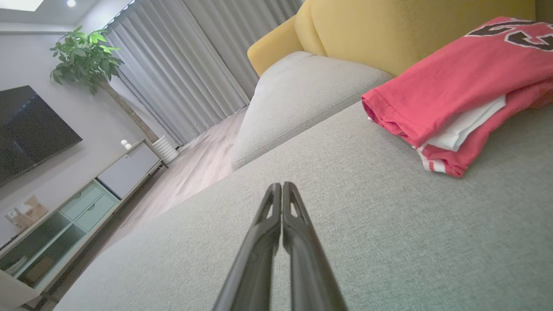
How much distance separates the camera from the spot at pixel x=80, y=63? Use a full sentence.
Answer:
The spot at pixel x=80, y=63 appears at a camera distance of 267.9 cm.
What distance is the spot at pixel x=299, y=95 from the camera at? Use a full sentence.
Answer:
The distance from the camera to the spot at pixel x=299, y=95 is 76.1 cm.
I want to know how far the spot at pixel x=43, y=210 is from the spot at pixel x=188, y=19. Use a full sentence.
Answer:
The direct distance between the spot at pixel x=43, y=210 and the spot at pixel x=188, y=19 works out to 292.5 cm.
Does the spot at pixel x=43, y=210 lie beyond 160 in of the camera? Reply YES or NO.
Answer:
NO
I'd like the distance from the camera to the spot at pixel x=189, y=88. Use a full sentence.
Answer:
From the viewpoint of this photo, the spot at pixel x=189, y=88 is 368.0 cm away.
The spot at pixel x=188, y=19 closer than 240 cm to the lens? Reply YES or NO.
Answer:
NO
